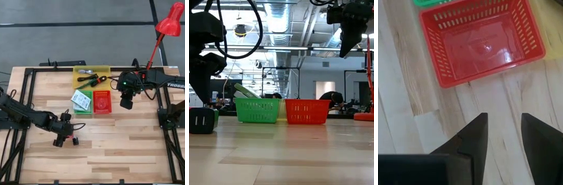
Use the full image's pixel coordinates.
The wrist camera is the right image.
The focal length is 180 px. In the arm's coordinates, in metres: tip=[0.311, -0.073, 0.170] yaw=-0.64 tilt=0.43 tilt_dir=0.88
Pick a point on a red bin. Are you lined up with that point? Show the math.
Red bin: pixel (479, 42)
Going straight down, the gripper lands at: (492, 107)
Offset right in the image ≈ -0.023 m
Offset up in the image ≈ 0.109 m
Image right, in the arm's axes = (cos(yaw), sin(yaw)) = (cos(-0.64), sin(-0.64)) = (0.802, -0.597)
Image up, in the arm's axes = (-sin(yaw), cos(yaw)) = (0.597, 0.802)
Move = offset right * image right + offset up * image up = -0.023 * (0.802, -0.597) + 0.109 * (0.597, 0.802) = (0.047, 0.101) m
Goal = tip + move = (0.311, -0.073) + (0.047, 0.101) = (0.358, 0.028) m
Length of the move = sqrt(0.047^2 + 0.101^2) = 0.111 m
Lined up (within 0.02 m)? 0.111 >= 0.02, so no
